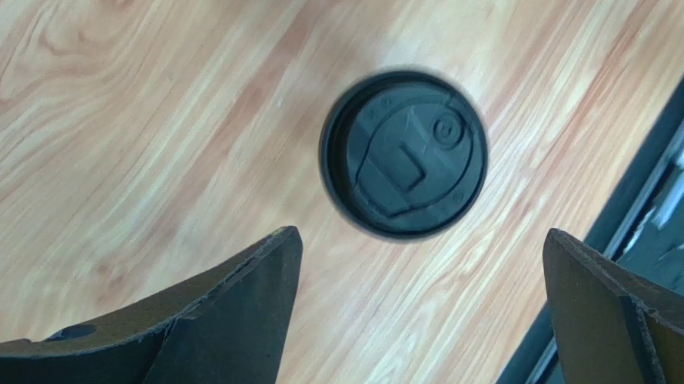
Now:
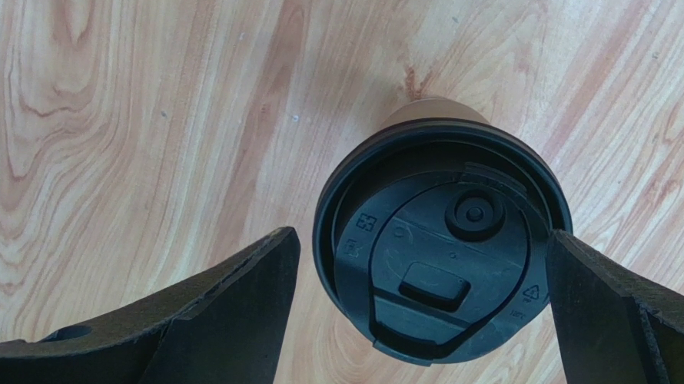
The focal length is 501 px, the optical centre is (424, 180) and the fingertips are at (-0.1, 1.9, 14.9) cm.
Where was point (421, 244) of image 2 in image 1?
[410, 134]
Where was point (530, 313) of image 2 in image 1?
[451, 213]
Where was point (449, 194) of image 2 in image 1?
[434, 107]
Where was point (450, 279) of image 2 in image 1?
[415, 167]
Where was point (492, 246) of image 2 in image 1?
[448, 156]
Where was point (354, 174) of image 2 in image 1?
[358, 94]
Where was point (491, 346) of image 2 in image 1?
[421, 225]
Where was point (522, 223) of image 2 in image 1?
[470, 144]
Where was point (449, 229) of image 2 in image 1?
[428, 133]
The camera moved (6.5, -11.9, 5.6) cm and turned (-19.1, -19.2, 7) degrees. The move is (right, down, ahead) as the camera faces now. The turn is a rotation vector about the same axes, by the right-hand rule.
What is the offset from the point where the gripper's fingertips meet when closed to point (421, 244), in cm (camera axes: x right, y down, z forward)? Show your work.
Same point in image 1: (410, 134)
Lens distortion: small
Without the rotation = (410, 134) rotated by (19.1, 19.2, -7) degrees = (573, -64)
Parallax in y = -64 - 244 = -308 px
Pixels from centre = -64 - 180 = -244 px
Depth = (focal length * move down - pixels from centre * move ahead) / parallax = (501 * (-11.9) - (-244) * 5.6) / (-308) = (-5961.9 - (-1366.4)) / (-308) = -4595.5 / (-308) = 14.9 cm
Right of the camera = (x - centre x) * depth / focal length = (421 - 424) * 14.9 / 501 = -0.1 cm
Down from the camera = (y - centre y) * depth / focal length = (244 - 180) * 14.9 / 501 = 1.9 cm
From the fingertips = (right, down, depth) - fingertips = (-0.1, 1.9, 14.9) - (-0.1, 1.9, 14.9) = (0.0, 0.0, 0.0) cm
Between the fingers? yes
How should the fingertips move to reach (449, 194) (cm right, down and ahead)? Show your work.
Same point in image 1: (434, 107)
Lens distortion: small
Without the rotation = (434, 107) rotated by (19.1, 19.2, -7) degrees = (600, -105)
Parallax in y = -105 - 194 = -299 px
Pixels from centre = -105 - 180 = -285 px
Depth = (focal length * move down - pixels from centre * move ahead) / parallax = (501 * (-11.9) - (-285) * 5.6) / (-299) = (-5961.9 - (-1596)) / (-299) = -4365.9 / (-299) = 14.6 cm
Right of the camera = (x - centre x) * depth / focal length = (449 - 424) * 14.6 / 501 = 0.7 cm
Down from the camera = (y - centre y) * depth / focal length = (194 - 180) * 14.6 / 501 = 0.4 cm
From the fingertips = (right, down, depth) - fingertips = (0.7, 0.4, 14.6) - (-0.1, 1.9, 14.9) = (0.8, -1.5, -0.3) cm
Between the fingers? maybe
